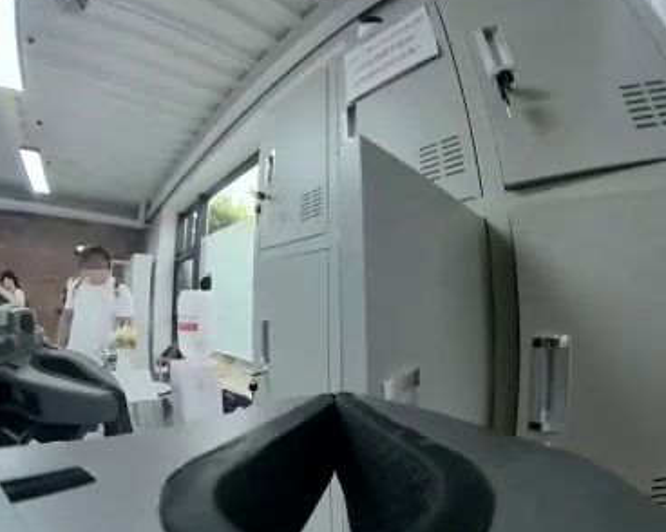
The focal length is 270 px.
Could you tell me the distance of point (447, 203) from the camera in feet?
0.796

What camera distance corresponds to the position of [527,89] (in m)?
0.277

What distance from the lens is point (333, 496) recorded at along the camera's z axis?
45.5 cm

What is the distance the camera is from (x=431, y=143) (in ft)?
1.271

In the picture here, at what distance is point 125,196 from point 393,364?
5.287 metres

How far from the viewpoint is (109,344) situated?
135.1 centimetres

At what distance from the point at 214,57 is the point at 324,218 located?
1928 mm

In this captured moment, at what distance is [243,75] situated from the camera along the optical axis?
5.900ft

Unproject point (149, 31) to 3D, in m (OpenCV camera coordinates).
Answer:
(-1.203, -1.517, 1.235)

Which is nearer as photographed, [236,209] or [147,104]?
[147,104]

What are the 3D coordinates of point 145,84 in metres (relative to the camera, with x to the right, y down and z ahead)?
(-1.518, -1.460, 1.699)

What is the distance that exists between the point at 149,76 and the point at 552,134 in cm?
255.6

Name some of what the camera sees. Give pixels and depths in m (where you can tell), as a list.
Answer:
- person [93, 312]
- door [424, 288]: 0.191 m

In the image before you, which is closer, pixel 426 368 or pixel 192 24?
pixel 426 368

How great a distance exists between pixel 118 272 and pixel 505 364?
5179 millimetres

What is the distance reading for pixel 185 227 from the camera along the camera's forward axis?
3783mm

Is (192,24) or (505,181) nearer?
(505,181)

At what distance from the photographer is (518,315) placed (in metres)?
0.276
